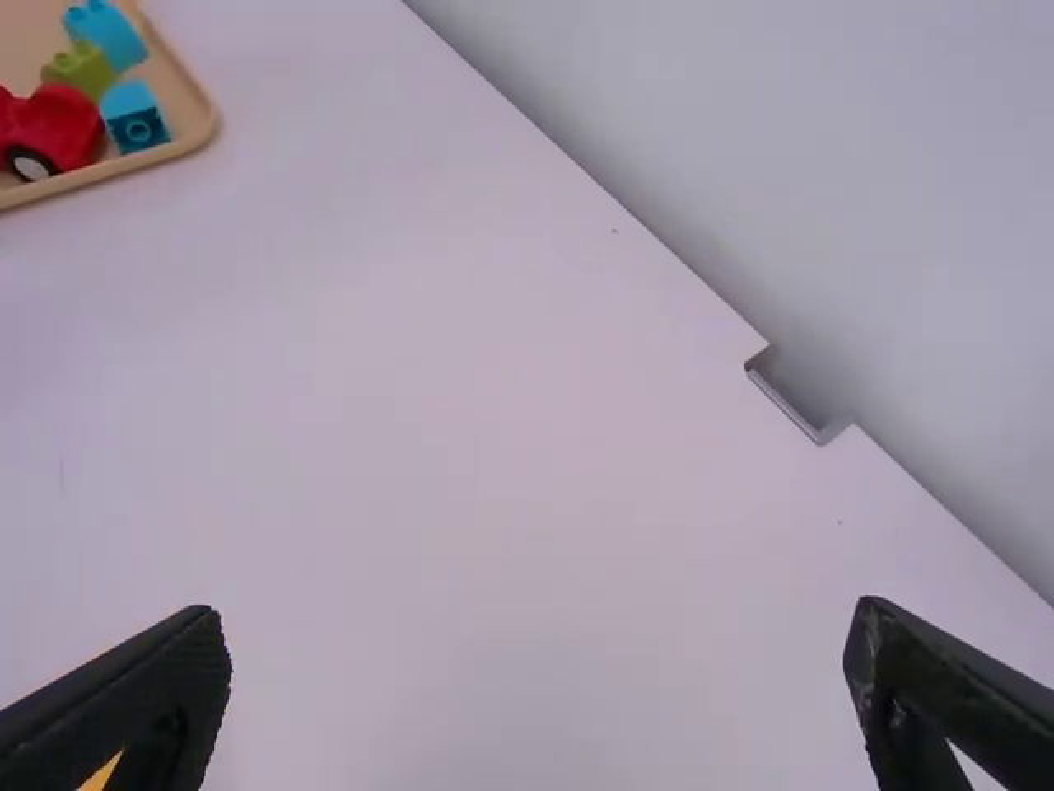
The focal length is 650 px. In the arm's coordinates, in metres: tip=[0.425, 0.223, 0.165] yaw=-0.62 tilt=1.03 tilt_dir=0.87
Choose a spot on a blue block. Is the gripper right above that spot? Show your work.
Blue block: pixel (134, 121)
Where the gripper would land: (472, 755)
Gap right in the image ≈ -0.222 m
Gap up in the image ≈ 0.334 m
Image right, in the arm's axes = (cos(yaw), sin(yaw)) = (cos(-0.62), sin(-0.62)) = (0.814, -0.581)
Image up, in the arm's axes = (-sin(yaw), cos(yaw)) = (0.581, 0.814)
Move = gap right × image right + gap up × image up = -0.222 × (0.814, -0.581) + 0.334 × (0.581, 0.814) = (0.013, 0.401) m
Goal = tip + move = (0.425, 0.223) + (0.013, 0.401) = (0.438, 0.624) m
Length of the move = √(0.013² + 0.401²) = 0.401 m
Lined up (within 0.02 m)? 0.401 ≥ 0.02, so no
